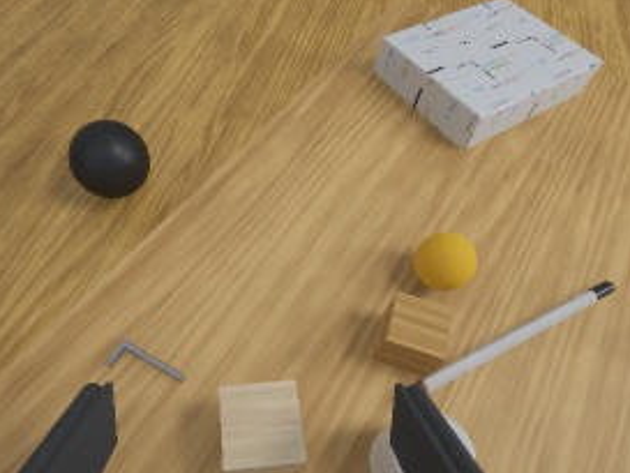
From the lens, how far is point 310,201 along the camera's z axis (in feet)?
0.859

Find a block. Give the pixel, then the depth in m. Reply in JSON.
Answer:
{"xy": [261, 430], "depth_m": 0.155}

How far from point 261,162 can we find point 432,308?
139 millimetres

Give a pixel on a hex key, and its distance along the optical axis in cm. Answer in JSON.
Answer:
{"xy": [146, 358], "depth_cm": 18.9}

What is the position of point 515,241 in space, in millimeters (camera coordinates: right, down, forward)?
(115, 4, 266)

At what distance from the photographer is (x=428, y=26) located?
0.336m

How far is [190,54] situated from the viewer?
331 millimetres

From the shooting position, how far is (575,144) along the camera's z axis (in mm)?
323

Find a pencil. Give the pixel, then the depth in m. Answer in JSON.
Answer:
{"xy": [515, 338], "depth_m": 0.220}

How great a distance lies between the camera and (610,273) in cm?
26.1

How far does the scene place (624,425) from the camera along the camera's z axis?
0.687 ft

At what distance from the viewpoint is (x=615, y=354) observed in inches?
9.09

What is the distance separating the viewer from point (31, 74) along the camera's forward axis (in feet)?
0.972

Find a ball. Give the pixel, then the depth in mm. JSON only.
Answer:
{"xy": [444, 261], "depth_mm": 216}

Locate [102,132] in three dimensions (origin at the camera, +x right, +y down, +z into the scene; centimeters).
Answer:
(-11.0, -5.3, 21.5)

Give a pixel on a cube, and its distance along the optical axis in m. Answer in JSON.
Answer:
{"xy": [414, 335], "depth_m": 0.192}
